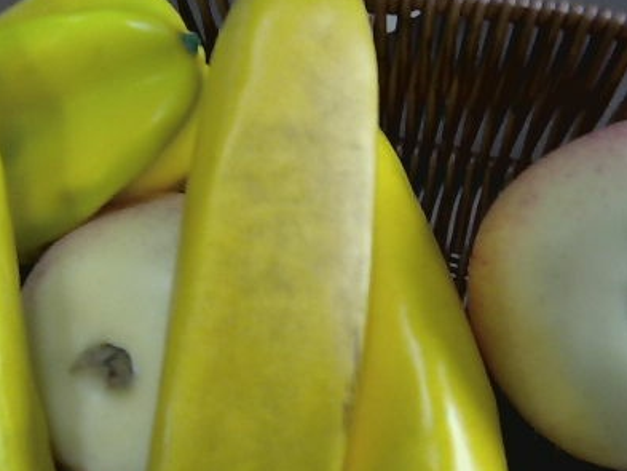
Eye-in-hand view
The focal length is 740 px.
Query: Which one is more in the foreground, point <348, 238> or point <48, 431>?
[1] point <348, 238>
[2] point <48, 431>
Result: [1]
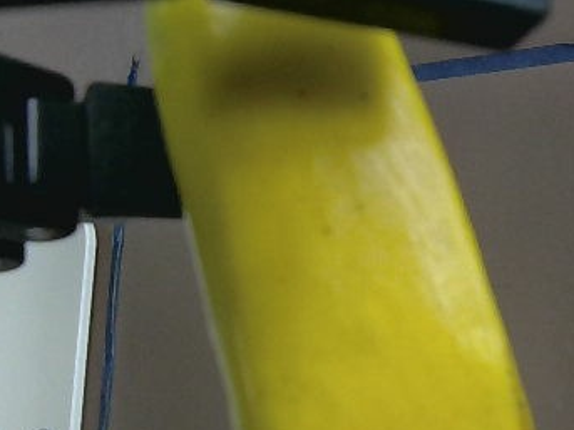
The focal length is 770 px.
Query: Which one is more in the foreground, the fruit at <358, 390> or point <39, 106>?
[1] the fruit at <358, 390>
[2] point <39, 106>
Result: [1]
